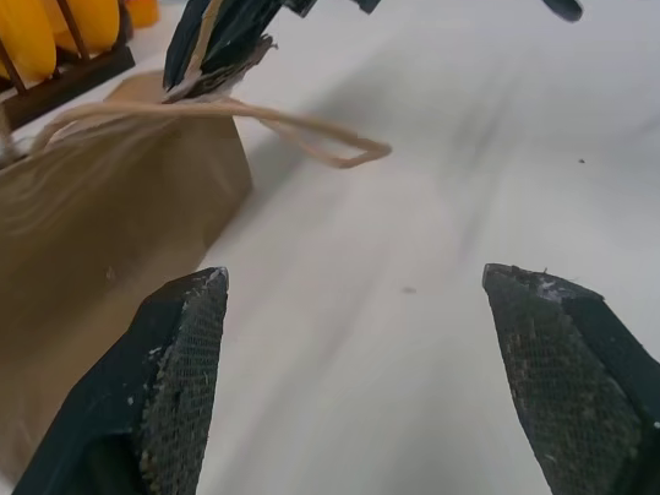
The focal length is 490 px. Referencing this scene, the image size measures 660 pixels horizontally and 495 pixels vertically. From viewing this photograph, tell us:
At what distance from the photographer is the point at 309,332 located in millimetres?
215

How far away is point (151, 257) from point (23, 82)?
33.3cm

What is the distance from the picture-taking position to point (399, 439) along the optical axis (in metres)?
0.172

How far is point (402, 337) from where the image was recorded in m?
0.209

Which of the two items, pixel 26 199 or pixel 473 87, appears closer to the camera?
pixel 26 199

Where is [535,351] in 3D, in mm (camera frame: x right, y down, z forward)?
(35, 18, 83)

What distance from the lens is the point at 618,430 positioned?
63 mm

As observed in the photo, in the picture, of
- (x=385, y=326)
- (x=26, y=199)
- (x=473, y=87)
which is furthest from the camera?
(x=473, y=87)

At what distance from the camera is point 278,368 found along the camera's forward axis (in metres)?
0.202

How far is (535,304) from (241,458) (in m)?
0.130

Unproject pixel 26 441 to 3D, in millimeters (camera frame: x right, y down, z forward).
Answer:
(-113, 72, 175)

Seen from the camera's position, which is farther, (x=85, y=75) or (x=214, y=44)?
(x=85, y=75)

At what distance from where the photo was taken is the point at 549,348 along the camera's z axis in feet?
0.259

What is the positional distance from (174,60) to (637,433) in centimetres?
22.6

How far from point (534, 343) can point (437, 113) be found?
11.77 inches

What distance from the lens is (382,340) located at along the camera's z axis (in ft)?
0.685

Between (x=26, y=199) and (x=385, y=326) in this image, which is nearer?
(x=26, y=199)

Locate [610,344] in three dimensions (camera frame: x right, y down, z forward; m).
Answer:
(0.040, 0.014, 0.069)

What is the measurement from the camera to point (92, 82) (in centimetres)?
45.8

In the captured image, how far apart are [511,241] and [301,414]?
0.137 metres

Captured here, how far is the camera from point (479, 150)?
0.314 meters

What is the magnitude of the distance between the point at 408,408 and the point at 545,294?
11.3 centimetres

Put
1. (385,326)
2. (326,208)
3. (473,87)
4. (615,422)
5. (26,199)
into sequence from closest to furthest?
(615,422) < (26,199) < (385,326) < (326,208) < (473,87)
